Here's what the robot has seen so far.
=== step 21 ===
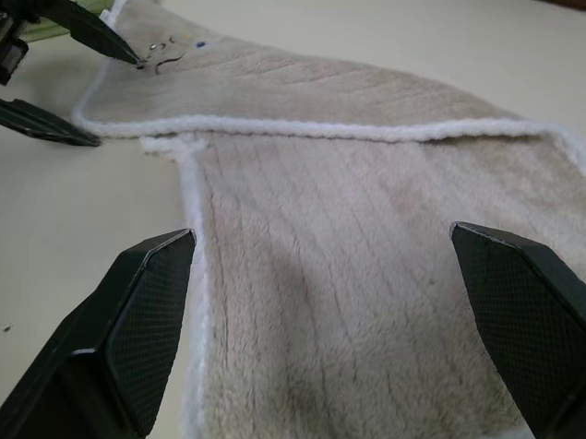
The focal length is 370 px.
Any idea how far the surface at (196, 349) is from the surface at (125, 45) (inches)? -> About 8.9in.
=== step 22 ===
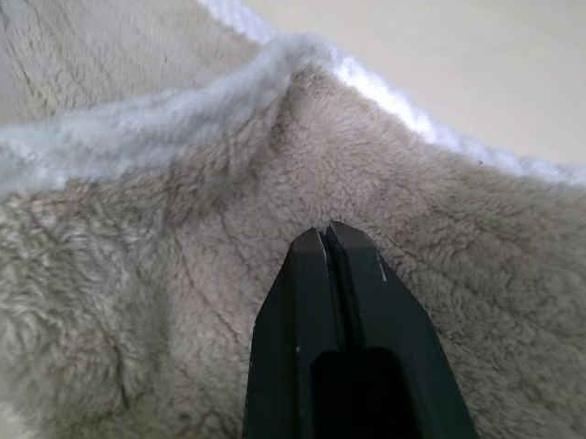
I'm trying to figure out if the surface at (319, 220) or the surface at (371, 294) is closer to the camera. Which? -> The surface at (371, 294).
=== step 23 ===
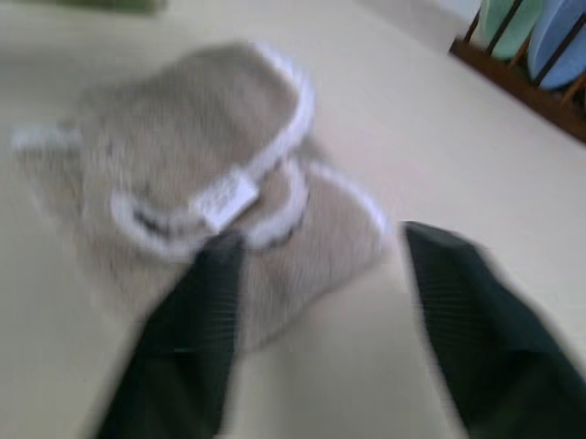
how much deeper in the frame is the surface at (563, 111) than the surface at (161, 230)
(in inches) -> About 9.4in.
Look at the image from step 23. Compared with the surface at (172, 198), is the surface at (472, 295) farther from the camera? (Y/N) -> N.
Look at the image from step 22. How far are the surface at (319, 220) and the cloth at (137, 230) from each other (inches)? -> About 1.7in.
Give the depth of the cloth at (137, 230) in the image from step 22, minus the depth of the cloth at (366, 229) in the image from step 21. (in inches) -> -3.6in.
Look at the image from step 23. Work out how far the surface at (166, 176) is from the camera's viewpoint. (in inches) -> About 5.7in.
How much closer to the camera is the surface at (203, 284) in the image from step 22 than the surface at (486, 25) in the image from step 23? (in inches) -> 13.5in.
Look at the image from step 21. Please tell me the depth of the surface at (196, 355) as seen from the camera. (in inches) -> About 5.2in.
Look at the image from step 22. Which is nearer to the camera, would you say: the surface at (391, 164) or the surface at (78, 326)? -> The surface at (78, 326).
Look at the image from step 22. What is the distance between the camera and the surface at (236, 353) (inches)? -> About 3.0in.
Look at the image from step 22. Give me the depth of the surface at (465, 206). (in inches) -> About 3.6in.
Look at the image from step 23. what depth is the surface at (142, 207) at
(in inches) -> About 5.2in.
